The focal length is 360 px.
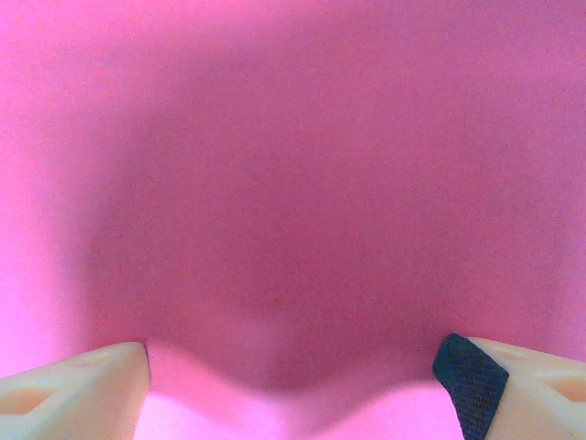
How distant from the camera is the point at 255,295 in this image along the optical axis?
88 millimetres

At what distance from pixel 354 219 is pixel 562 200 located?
49mm

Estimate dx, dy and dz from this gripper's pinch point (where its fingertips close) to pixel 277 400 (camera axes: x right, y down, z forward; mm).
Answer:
(-6, 12, 1)

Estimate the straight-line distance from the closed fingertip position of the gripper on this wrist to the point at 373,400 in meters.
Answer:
0.023

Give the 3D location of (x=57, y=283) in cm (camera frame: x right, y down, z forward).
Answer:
(-6.0, 1.6, 8.9)

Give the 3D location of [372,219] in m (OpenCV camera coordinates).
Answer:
(0.018, 0.000, 0.084)

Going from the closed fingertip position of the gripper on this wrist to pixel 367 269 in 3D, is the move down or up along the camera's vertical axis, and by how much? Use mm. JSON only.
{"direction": "up", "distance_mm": 23}

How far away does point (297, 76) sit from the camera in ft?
0.254

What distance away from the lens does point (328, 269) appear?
3.41 inches

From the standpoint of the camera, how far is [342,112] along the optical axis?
3.11 inches

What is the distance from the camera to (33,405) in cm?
7.0

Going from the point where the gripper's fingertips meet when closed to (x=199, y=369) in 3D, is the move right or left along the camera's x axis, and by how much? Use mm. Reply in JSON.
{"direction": "left", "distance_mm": 26}

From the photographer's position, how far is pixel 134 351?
0.085 meters

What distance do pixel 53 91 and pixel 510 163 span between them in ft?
0.342

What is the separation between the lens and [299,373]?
0.304 feet

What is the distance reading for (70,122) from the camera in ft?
0.263

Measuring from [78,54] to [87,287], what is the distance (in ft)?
0.178

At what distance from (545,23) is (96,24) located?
0.313 feet

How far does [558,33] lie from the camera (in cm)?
7.5

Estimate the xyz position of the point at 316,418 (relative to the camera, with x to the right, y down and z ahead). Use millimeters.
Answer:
(6, 53, 96)

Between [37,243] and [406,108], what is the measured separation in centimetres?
9.3

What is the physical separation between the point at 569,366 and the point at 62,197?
11.7 centimetres
